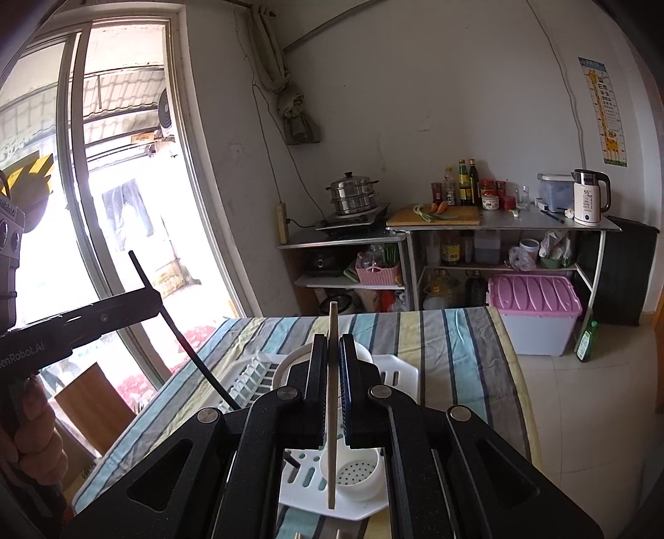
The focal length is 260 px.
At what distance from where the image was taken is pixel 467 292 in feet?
4.651

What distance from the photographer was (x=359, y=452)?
0.797ft

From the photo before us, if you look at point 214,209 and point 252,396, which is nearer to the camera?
point 252,396

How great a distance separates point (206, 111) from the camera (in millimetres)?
963

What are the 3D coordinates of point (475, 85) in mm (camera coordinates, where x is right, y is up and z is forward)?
(809, 1076, 938)

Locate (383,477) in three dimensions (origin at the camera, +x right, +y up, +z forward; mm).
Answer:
(61, -228, 222)

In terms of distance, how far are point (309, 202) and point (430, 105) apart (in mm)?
1016

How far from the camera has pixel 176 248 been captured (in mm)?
3145

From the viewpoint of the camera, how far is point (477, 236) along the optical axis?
122.4cm

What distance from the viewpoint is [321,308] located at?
1639 mm

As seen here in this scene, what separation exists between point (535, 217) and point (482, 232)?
34.8 centimetres

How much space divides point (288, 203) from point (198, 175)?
59.6cm

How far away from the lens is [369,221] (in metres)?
1.189

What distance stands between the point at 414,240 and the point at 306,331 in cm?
81.6

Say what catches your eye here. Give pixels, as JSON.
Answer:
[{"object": "light wooden chopstick", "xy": [332, 414]}]

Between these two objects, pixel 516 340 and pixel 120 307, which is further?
pixel 516 340

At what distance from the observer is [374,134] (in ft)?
4.489

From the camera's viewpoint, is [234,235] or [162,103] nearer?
[234,235]
